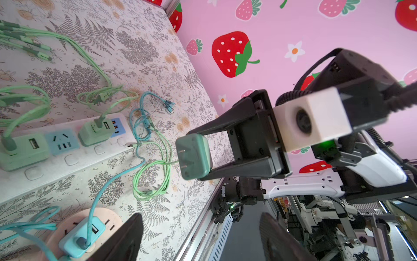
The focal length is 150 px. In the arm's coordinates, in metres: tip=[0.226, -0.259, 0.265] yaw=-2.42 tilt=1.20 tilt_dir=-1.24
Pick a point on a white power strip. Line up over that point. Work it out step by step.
White power strip: pixel (72, 159)
Where the gripper would land: (106, 232)
Gap right in the image ≈ -0.070 m
Gap up in the image ≈ 0.093 m
Image right, in the arm's axes = (cos(yaw), sin(yaw)) = (cos(-2.42), sin(-2.42)) = (-0.751, -0.661)
Image up, in the arm's axes = (-sin(yaw), cos(yaw)) = (0.661, -0.751)
Move = gap right * image right + gap up * image up = -0.070 * (-0.751, -0.661) + 0.093 * (0.661, -0.751) = (0.114, -0.024) m
Goal = tip + move = (0.226, -0.259) + (0.114, -0.024) = (0.340, -0.283) m
Length of the move = sqrt(0.114^2 + (-0.024)^2) = 0.116 m
Lined up to begin with (within 0.02 m)? 0.116 >= 0.02, so no
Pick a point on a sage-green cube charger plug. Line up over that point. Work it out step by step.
Sage-green cube charger plug: pixel (193, 158)
Where the gripper would land: (106, 232)
Gap right in the image ≈ 0.011 m
Gap up in the image ≈ 0.052 m
Image right, in the arm's axes = (cos(yaw), sin(yaw)) = (cos(-2.42), sin(-2.42)) = (-0.751, -0.661)
Image up, in the arm's axes = (-sin(yaw), cos(yaw)) = (0.661, -0.751)
Move = gap right * image right + gap up * image up = 0.011 * (-0.751, -0.661) + 0.052 * (0.661, -0.751) = (0.026, -0.046) m
Goal = tip + move = (0.226, -0.259) + (0.026, -0.046) = (0.252, -0.305) m
Length of the move = sqrt(0.026^2 + (-0.046)^2) = 0.053 m
Lined up to begin with (within 0.02 m)? 0.053 >= 0.02, so no
